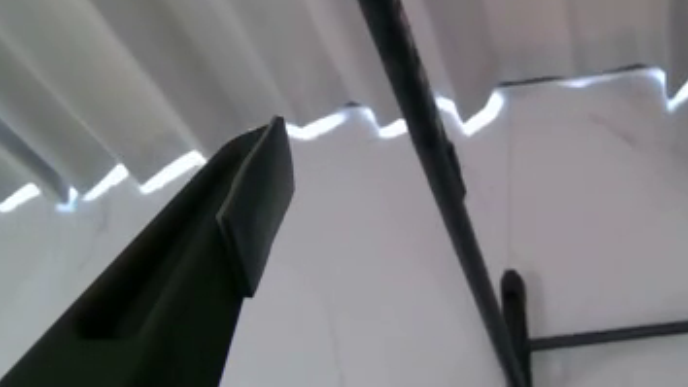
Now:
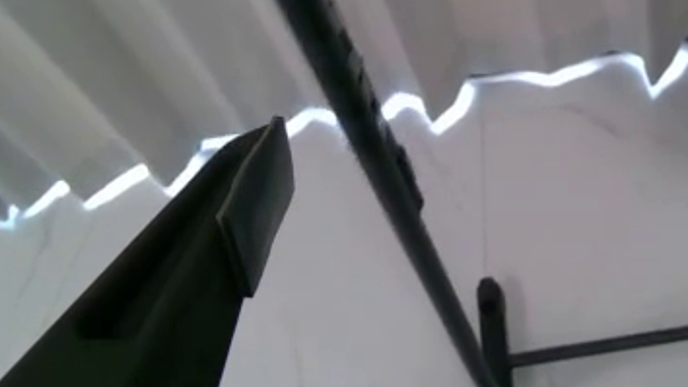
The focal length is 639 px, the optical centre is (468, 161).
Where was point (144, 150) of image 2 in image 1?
[201, 137]
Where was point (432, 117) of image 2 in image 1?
[463, 119]
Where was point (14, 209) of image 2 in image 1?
[74, 192]
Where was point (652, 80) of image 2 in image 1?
[670, 94]
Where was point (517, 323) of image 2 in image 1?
[537, 312]
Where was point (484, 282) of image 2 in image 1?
[508, 274]
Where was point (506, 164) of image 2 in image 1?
[531, 167]
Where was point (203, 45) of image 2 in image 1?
[254, 46]
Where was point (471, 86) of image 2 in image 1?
[501, 93]
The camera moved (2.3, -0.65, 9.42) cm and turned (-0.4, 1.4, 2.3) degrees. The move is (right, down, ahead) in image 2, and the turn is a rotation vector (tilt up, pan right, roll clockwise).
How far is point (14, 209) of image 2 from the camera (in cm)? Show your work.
In image 1: (74, 192)
Lens distortion: small
Without the rotation = (74, 192) rotated by (0.4, -1.4, -2.3) degrees = (54, 204)
Disparity in x = 54 − 14 = 40 px
Pixels from centre = 54 − 468 = -414 px
Depth = (focal length × move right − pixels from centre × move ahead) / disparity = (639 × 2.3 − (-414) × 9.42) / 40 = (1469.7 − (-3899.88)) / 40 = 5369.58 / 40 = 134.2 cm
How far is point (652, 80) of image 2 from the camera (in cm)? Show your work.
In image 1: (670, 94)
Lens distortion: small
Without the rotation = (670, 94) rotated by (0.4, -1.4, -2.3) degrees = (650, 82)
Disparity in x = 650 − 652 = -2 px, too small to triangulate
Depth by eye ≈ 119.9 cm
